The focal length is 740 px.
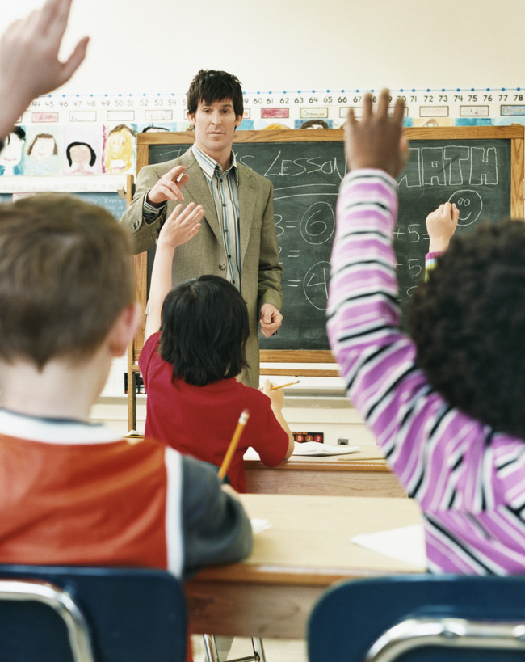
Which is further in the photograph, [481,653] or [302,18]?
[302,18]

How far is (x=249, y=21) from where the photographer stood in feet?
14.1

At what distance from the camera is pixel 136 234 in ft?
8.84

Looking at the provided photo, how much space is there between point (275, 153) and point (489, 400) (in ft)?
11.0

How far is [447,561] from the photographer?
76cm

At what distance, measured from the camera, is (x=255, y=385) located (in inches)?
122

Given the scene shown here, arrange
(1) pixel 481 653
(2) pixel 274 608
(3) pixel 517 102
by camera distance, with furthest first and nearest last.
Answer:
(3) pixel 517 102 > (2) pixel 274 608 > (1) pixel 481 653

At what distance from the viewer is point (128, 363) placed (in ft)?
13.2

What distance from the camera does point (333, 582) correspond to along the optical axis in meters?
0.82

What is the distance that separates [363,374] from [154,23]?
13.4 ft

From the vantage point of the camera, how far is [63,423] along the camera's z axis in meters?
0.75

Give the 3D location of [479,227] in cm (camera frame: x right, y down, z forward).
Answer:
(24, -11, 80)

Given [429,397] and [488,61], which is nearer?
[429,397]

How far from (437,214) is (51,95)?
3.59 meters

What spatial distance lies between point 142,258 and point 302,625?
2988 millimetres

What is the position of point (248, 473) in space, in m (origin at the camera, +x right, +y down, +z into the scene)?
(-0.04, 0.38, 1.97)

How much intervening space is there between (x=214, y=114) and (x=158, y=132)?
0.86 meters

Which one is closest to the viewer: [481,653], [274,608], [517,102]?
[481,653]

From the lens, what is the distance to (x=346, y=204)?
807 mm

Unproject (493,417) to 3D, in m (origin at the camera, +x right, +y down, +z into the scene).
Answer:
(0.23, 0.09, 0.73)

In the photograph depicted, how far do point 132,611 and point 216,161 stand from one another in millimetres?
2561

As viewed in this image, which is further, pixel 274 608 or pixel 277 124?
pixel 277 124

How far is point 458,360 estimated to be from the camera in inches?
29.0
